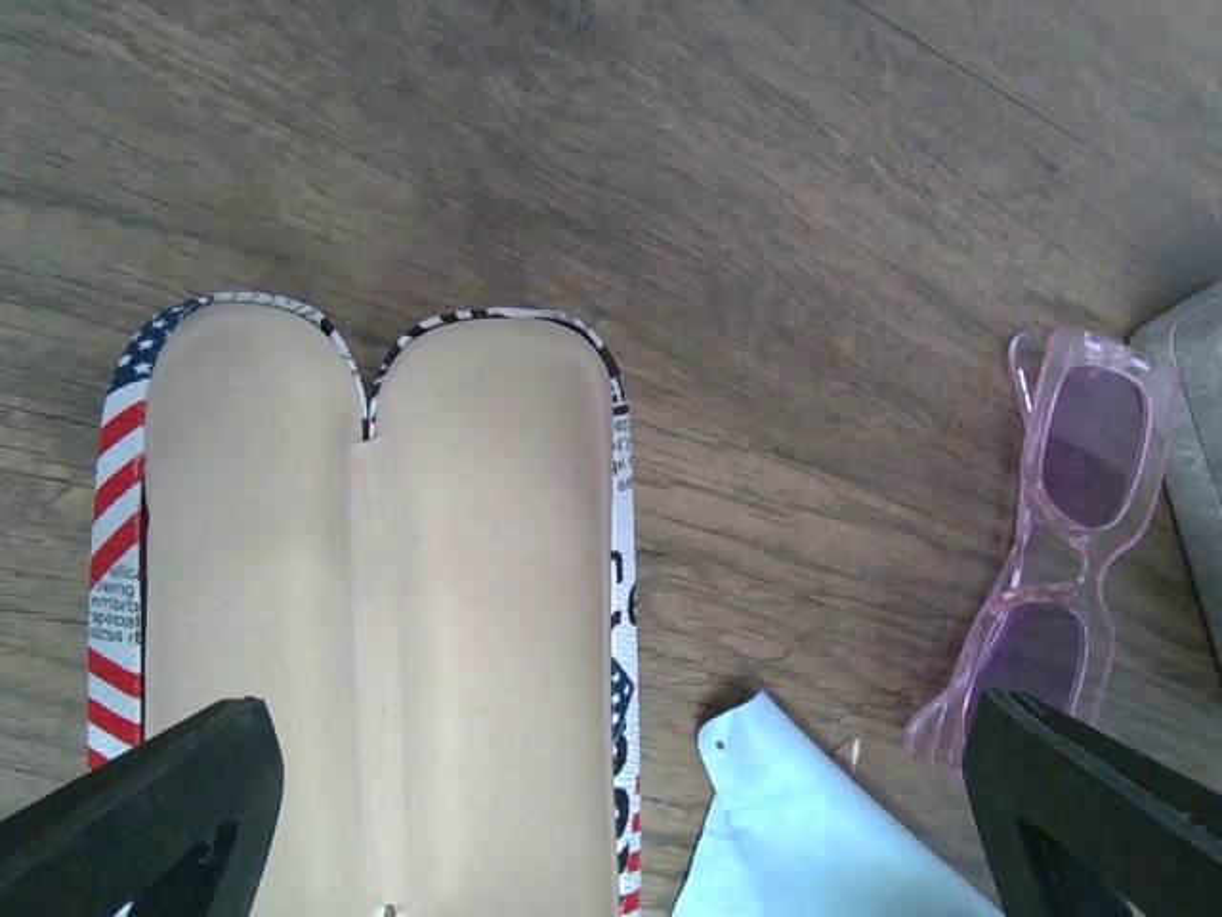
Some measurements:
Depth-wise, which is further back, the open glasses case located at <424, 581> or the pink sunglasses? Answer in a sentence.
Between the open glasses case located at <424, 581> and the pink sunglasses, the one lying at greater depth is the pink sunglasses.

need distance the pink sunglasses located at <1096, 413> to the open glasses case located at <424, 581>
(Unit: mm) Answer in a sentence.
Measured point to point, the pink sunglasses located at <1096, 413> and the open glasses case located at <424, 581> are 205 millimeters apart.

